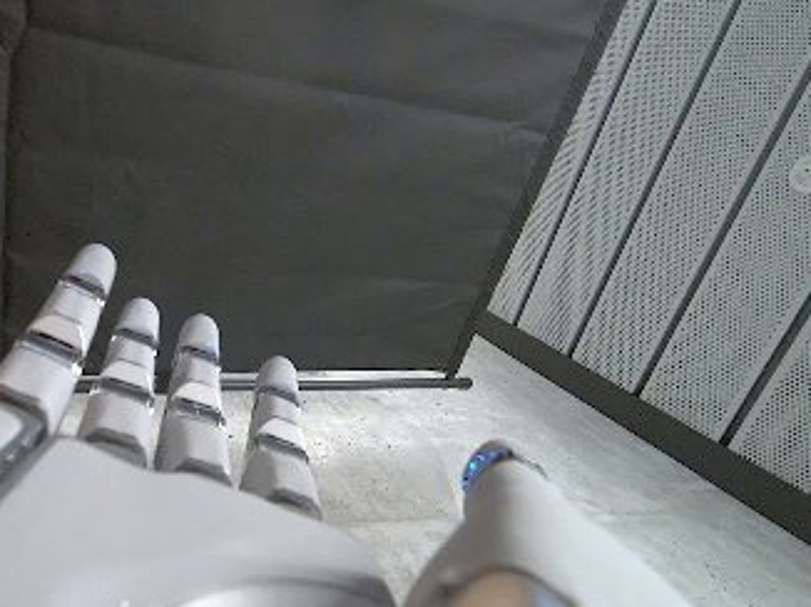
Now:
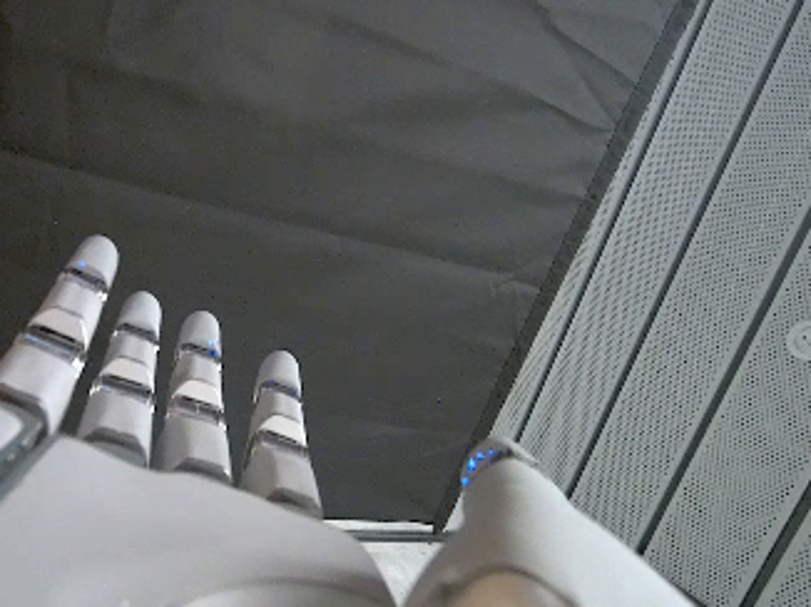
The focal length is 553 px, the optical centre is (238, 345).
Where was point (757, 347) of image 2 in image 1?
[762, 183]
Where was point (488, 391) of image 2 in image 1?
[498, 242]
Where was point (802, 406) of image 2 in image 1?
[799, 238]
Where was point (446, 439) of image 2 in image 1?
[456, 290]
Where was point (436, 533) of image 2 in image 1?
[449, 380]
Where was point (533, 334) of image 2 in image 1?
[540, 182]
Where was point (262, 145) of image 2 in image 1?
[278, 5]
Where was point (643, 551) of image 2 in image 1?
[641, 389]
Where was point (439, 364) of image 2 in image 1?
[450, 217]
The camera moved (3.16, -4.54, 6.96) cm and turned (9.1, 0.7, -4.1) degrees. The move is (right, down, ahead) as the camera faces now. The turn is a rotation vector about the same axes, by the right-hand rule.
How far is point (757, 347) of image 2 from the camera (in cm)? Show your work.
Match in image 1: (762, 183)
Lens distortion: small, but non-square pixels can throw off triangulation
Depth: about 110.8 cm
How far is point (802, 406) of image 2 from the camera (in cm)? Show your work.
Match in image 1: (799, 238)
Lens distortion: small, but non-square pixels can throw off triangulation
Depth: about 103.1 cm
